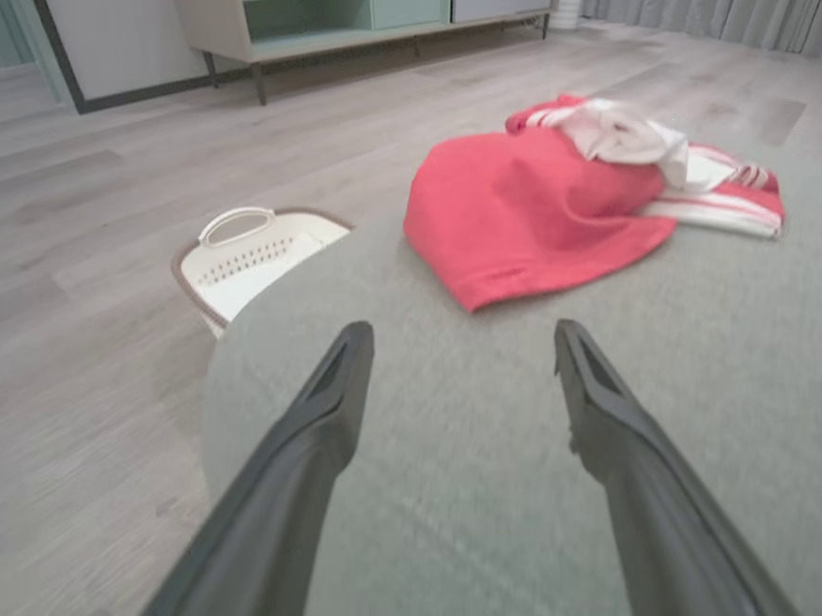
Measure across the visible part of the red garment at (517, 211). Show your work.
Actual size: about 14.9 cm
Edge pixels: (408, 238), (660, 177)
Apparent size = sqrt((660 - 408)^2 + (238 - 177)^2) = 259 px
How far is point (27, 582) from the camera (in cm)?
44.1
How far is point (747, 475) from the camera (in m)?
0.161
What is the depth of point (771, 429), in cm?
17.2
